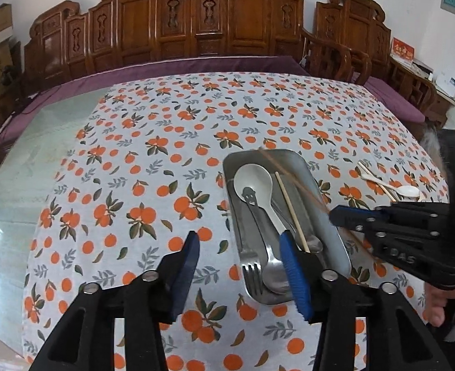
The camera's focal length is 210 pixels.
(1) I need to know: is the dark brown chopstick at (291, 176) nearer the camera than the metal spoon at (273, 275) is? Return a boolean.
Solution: false
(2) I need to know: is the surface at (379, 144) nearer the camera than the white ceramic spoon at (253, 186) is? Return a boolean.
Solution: false
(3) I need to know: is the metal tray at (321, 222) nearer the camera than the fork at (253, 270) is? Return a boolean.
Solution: false
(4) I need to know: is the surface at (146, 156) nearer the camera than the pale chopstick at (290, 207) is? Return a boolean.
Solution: false
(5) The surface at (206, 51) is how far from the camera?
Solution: 108.2cm
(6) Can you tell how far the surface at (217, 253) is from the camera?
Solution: 25.9cm
